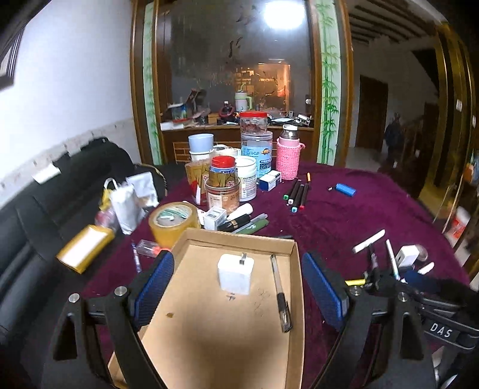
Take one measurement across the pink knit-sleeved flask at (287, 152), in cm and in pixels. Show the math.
Physical size ≈ 7.8 cm
Endpoints: (276, 152), (300, 153)
Size in pixels = sqrt((300 - 276)^2 + (153 - 152)^2) = 24 px
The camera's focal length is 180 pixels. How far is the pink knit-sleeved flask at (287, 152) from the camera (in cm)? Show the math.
Distance = focal length * physical size / size in pixels = 180 * 7.8 / 24 = 58.5 cm
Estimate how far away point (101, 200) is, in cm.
93.6
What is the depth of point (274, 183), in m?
0.566
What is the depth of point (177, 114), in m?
1.219
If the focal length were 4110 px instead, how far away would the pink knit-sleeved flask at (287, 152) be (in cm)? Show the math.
Distance = focal length * physical size / size in pixels = 4110 * 7.8 / 24 = 1335.8 cm
